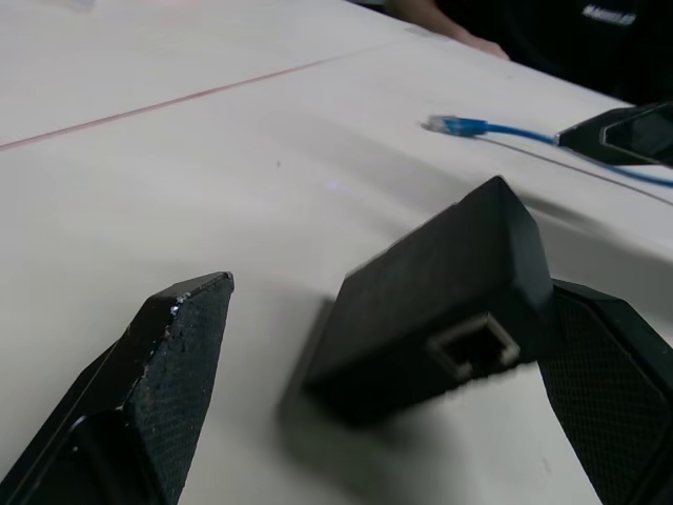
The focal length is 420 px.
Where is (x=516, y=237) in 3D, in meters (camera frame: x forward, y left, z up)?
(0.079, -0.035, 0.003)

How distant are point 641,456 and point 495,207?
0.163 ft

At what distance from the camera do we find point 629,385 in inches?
2.48

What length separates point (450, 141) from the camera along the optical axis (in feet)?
0.865

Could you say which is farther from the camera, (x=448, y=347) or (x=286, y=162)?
(x=286, y=162)

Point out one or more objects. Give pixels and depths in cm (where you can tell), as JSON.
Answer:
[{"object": "blue Ethernet cable", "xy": [495, 130]}, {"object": "small black box", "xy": [442, 305], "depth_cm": 8.1}]

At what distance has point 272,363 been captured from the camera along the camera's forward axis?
0.343 ft

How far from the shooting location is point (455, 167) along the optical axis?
0.232m

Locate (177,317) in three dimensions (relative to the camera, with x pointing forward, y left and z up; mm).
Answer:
(71, 27, -11)

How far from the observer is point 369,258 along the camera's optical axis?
0.489 feet

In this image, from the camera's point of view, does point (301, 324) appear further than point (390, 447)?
Yes

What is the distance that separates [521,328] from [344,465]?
0.048 m

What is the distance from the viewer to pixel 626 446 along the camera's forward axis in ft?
0.207

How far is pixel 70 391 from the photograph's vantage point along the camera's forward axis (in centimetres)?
6.1

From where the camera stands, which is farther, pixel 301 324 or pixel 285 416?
pixel 301 324

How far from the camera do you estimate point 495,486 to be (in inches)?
3.66

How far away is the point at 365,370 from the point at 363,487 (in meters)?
0.024
